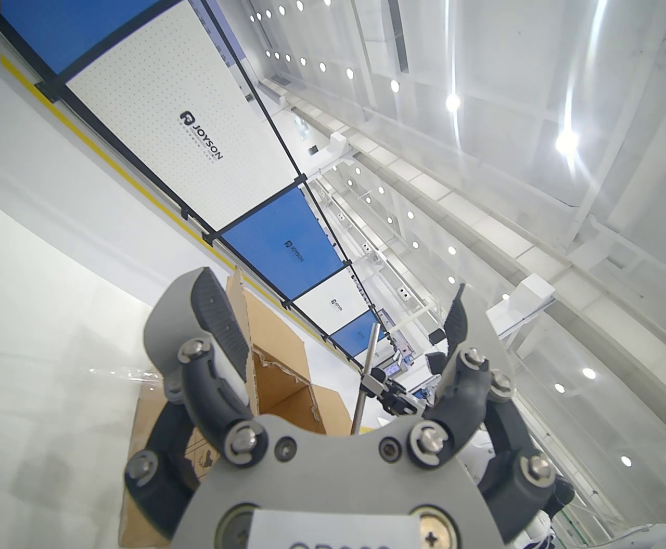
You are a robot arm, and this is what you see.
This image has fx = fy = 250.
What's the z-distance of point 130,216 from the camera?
I'd say 155.9cm.
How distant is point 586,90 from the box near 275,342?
845.1cm
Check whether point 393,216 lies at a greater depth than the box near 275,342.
Yes
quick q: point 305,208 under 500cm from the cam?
Yes
